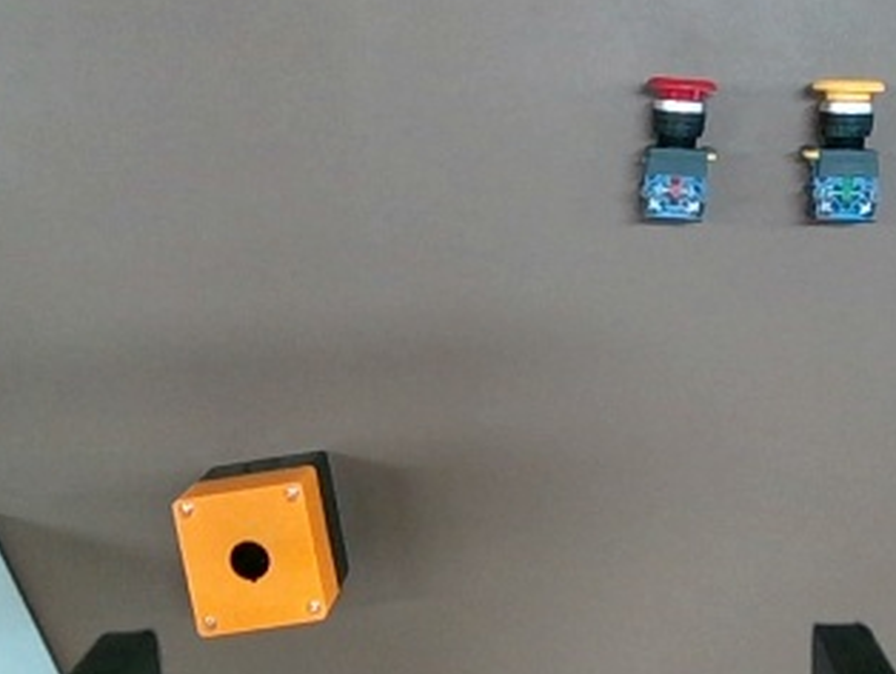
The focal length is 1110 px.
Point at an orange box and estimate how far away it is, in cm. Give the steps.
Pixel: (258, 532)
Edges: (247, 465), (274, 625)
Size in pixels = sqrt((274 - 247)^2 + (625 - 465)^2) = 162 px
Actual size: about 8.7 cm
Distance from the camera = focal length * actual size / size in pixels = 1110 * 8.7 / 162 = 59.6 cm
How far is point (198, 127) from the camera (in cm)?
63.1
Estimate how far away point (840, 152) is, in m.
0.60
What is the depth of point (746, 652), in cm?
65.4
